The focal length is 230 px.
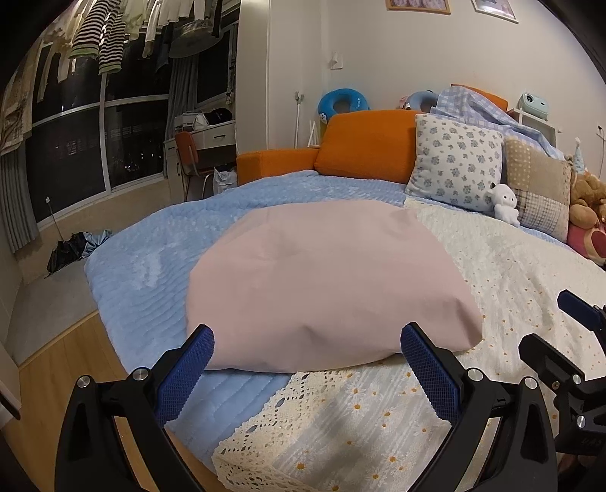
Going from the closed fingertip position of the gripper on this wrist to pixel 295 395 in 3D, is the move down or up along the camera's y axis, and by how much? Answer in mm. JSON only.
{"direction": "down", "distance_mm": 71}

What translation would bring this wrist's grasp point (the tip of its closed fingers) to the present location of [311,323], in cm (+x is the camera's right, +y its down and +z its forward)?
(0.6, 1.1, 3.9)

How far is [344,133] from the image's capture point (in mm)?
1061

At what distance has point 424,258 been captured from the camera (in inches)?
8.34

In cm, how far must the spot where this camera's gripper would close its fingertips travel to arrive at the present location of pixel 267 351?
6.2

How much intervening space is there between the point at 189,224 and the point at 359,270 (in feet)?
1.46

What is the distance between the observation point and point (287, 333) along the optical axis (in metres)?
0.17

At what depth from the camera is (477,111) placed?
2.485 feet

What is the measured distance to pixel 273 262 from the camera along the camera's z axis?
0.21 meters

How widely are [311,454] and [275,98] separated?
59.19 inches

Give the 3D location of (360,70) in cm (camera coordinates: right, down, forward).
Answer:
(36.5, -124.4, 111.2)

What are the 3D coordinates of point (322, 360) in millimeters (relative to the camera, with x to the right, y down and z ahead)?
(14, 79, 175)

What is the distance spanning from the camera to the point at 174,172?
1918mm

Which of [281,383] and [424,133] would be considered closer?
[281,383]

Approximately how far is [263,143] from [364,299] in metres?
1.29

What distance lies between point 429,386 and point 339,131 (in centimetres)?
125.0

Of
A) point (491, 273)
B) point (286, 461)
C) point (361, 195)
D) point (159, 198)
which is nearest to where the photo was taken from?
point (286, 461)

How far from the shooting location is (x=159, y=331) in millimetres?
214

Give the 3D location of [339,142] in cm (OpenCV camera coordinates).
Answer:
(17.6, -60.1, 107.0)

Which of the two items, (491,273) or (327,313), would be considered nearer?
(327,313)

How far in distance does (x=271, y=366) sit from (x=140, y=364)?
0.447ft

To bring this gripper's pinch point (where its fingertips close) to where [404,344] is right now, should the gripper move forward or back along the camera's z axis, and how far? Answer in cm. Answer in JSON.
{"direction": "back", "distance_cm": 2.8}

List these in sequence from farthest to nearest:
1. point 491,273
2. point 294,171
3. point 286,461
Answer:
point 294,171 → point 491,273 → point 286,461

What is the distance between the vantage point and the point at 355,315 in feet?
0.56

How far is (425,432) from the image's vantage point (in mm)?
122

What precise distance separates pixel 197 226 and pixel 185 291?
0.25m
